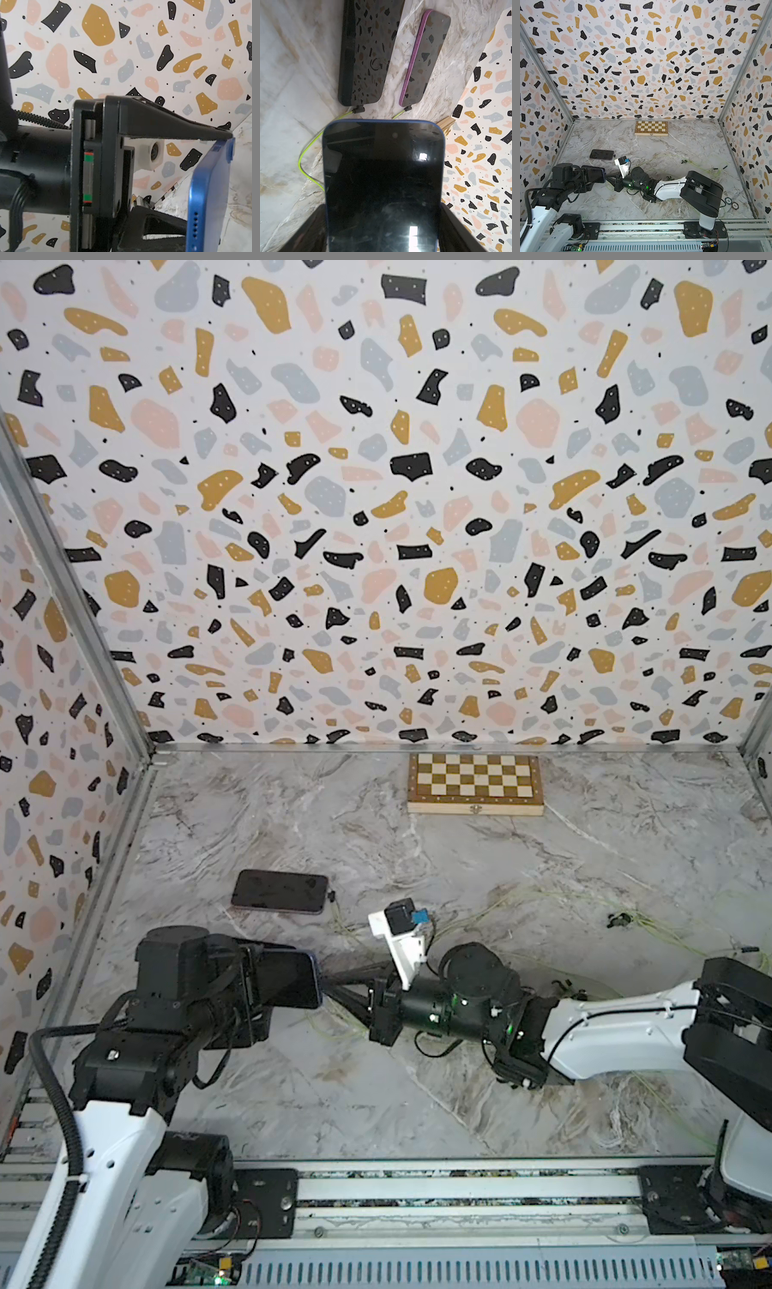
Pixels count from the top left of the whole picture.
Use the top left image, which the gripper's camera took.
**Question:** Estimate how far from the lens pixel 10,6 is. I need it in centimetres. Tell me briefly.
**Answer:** The depth of pixel 10,6 is 50.0 cm.

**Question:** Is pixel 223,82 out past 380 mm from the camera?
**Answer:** yes

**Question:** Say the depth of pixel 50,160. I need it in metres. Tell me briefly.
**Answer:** Seen from the camera, pixel 50,160 lies at a depth of 0.167 m.

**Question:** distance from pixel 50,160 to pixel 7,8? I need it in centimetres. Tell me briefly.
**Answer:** distance from pixel 50,160 to pixel 7,8 is roughly 41.9 cm

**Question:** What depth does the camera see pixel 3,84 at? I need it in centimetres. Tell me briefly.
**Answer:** The camera is separated from pixel 3,84 by 17.9 cm.

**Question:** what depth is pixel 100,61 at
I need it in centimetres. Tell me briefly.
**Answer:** In camera coordinates, pixel 100,61 has a depth of 51.8 cm.

